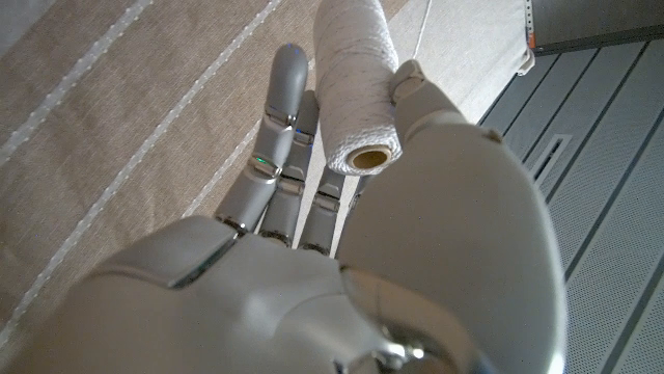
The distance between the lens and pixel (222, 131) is 402 mm.
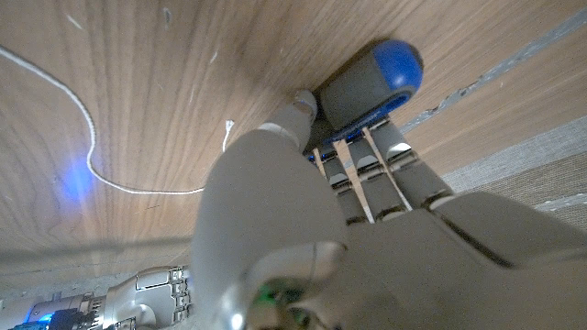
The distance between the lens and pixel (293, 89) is 120 mm.
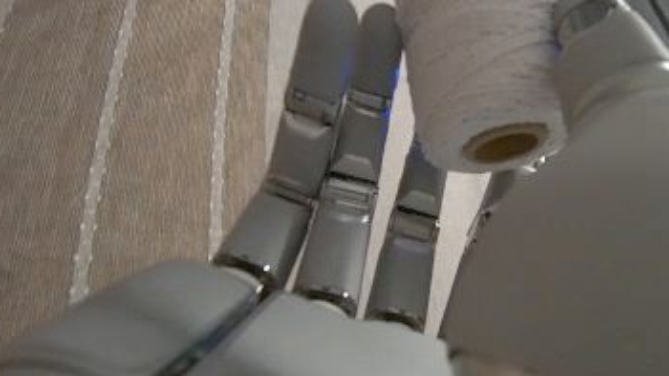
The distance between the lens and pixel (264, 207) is 106 mm.
